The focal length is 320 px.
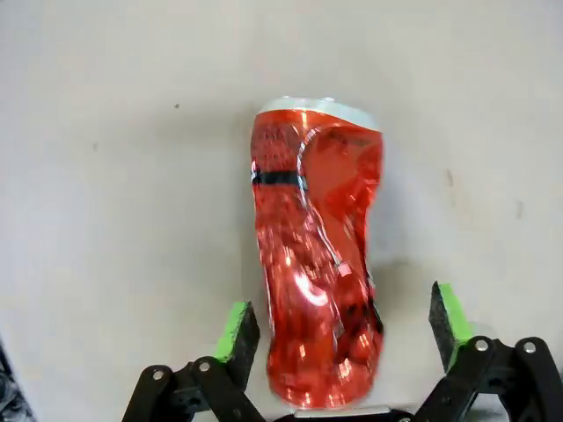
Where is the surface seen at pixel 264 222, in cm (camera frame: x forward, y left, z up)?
(12.5, 0.7, -0.3)

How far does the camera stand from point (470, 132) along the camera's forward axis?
0.155 meters

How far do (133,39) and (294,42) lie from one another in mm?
90

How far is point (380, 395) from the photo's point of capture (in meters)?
0.176

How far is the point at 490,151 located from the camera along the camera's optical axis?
0.156 meters

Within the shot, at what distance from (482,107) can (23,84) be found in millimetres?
286

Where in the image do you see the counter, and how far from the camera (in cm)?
(115, 176), 15.5 cm

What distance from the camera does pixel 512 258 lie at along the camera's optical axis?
0.165 meters

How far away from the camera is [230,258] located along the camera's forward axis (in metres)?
0.161

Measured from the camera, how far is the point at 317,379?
0.121 meters

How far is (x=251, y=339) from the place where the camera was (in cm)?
12.8

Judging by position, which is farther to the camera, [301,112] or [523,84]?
[523,84]

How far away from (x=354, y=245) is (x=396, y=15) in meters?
0.131

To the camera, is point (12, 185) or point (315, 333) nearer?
point (315, 333)

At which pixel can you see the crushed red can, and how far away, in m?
[318, 255], 0.120 m

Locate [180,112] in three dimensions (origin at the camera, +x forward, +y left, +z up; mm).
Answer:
(152, 51, 53)

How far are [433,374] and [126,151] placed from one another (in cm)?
22.9

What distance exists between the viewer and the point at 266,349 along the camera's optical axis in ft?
0.554

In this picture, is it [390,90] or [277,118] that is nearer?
[277,118]
